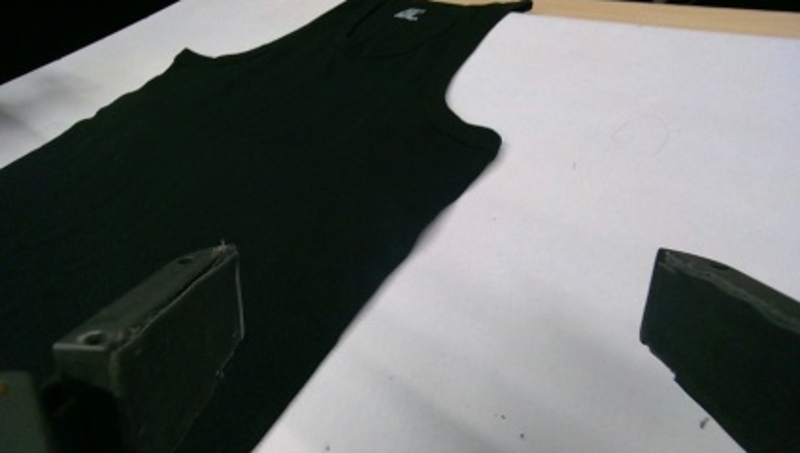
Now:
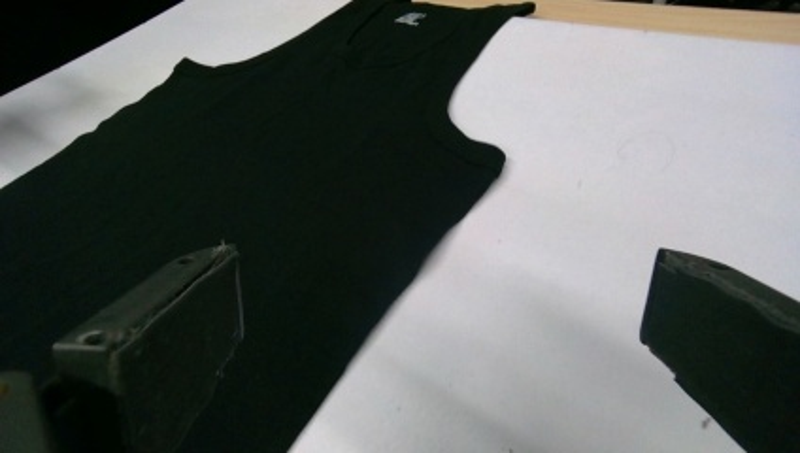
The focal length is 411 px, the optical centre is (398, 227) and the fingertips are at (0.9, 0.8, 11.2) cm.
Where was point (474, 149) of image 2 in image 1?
[470, 133]
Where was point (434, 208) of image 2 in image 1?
[430, 188]
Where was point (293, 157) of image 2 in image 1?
[290, 141]
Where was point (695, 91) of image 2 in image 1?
[689, 80]
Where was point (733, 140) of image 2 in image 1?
[727, 125]
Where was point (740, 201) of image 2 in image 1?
[736, 181]
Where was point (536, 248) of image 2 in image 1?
[531, 225]
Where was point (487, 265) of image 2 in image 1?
[482, 241]
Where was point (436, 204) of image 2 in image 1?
[432, 184]
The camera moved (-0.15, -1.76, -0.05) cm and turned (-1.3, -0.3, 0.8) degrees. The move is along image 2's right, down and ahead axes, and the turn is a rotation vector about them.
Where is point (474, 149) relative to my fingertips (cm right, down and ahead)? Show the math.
Same point in image 1: (470, 133)
Lens distortion: small
With the camera's turn undone = (470, 133) rotated by (1.3, 0.3, -0.8) degrees = (471, 122)
Shift in y = 122 - 149 = -27 px
Pixels from centre = 122 - 227 = -105 px
Depth = (focal length * move down - pixels from centre * move ahead) / shift = (411 * (-1.76) - (-105) * (-0.05)) / (-27) = (-723.36 - 5.25) / (-27) = -728.61 / (-27) = 27.0 cm
Right of the camera = (x - centre x) * depth / focal length = (474 - 398) * 27.0 / 411 = 5.0 cm
Down from the camera = (y - centre y) * depth / focal length = (149 - 227) * 27.0 / 411 = -5.1 cm
Offset = (right, down, depth) - fingertips = (5.0, -5.1, 27.0) - (0.9, 0.8, 11.2) = (4.1, -5.9, 15.8) cm
Would closing now pinch that exact spot? no
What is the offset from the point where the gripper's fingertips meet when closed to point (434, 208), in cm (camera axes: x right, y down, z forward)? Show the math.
Same point in image 1: (430, 188)
Lens distortion: small
With the camera's turn undone = (430, 188) rotated by (1.3, 0.3, -0.8) degrees = (432, 178)
Shift in y = 178 - 208 = -30 px
Pixels from centre = 178 - 227 = -49 px
Depth = (focal length * move down - pixels from centre * move ahead) / shift = (411 * (-1.76) - (-49) * (-0.05)) / (-30) = (-723.36 - 2.45) / (-30) = -725.81 / (-30) = 24.2 cm
Right of the camera = (x - centre x) * depth / focal length = (434 - 398) * 24.2 / 411 = 2.1 cm
Down from the camera = (y - centre y) * depth / focal length = (208 - 227) * 24.2 / 411 = -1.1 cm
Offset = (right, down, depth) - fingertips = (2.1, -1.1, 24.2) - (0.9, 0.8, 11.2) = (1.2, -1.9, 13.0) cm
Would closing now pinch that exact spot? no
